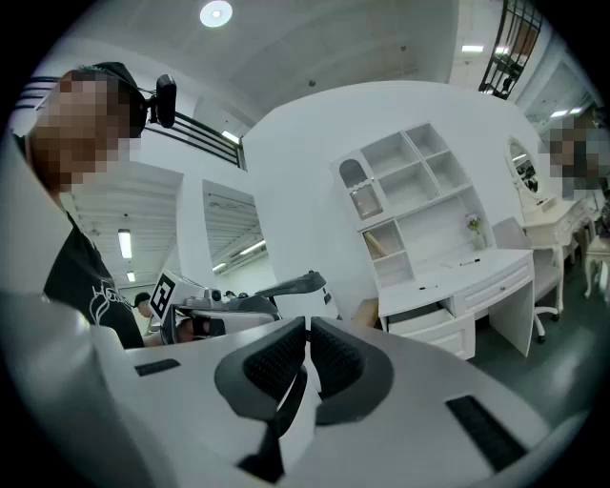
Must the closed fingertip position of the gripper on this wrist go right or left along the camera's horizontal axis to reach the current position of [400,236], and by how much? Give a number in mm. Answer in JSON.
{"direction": "right", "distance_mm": 706}

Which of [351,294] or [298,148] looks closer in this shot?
[351,294]

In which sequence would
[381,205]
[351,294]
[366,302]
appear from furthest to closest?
1. [351,294]
2. [366,302]
3. [381,205]

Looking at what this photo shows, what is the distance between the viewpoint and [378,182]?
993 millimetres

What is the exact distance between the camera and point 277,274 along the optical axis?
5.844 feet

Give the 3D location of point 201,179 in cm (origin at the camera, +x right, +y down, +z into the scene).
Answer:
(-117.3, -75.1, 129.2)

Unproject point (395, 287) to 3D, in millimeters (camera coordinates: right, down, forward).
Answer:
(690, 316, 998)

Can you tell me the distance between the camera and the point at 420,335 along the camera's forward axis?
1.960ft

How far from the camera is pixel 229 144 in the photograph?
2123 mm

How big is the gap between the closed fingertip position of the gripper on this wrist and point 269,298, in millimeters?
944

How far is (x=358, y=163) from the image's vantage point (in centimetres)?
105.9

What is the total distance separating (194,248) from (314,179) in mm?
1396

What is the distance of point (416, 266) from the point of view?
1075 millimetres

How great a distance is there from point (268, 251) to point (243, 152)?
2031 mm

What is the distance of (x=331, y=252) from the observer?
1452 millimetres

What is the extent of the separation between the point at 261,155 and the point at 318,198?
132.2cm

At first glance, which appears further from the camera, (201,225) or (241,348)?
(201,225)

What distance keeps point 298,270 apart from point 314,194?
2.873 feet

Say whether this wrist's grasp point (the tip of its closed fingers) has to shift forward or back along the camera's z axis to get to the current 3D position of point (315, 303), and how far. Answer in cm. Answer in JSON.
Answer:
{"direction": "forward", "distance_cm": 84.0}

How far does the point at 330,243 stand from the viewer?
1.458 metres

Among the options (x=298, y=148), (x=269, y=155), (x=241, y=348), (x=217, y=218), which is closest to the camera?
(x=241, y=348)

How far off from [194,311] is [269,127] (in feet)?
9.129

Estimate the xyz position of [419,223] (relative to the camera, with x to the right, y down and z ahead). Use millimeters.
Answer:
(995, -208, 1063)

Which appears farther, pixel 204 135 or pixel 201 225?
pixel 204 135

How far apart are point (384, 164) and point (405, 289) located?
114.4 cm

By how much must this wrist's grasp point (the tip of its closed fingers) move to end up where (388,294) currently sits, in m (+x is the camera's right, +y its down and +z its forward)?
(0.587, 0.289, 0.806)

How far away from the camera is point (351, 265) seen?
135.5 centimetres
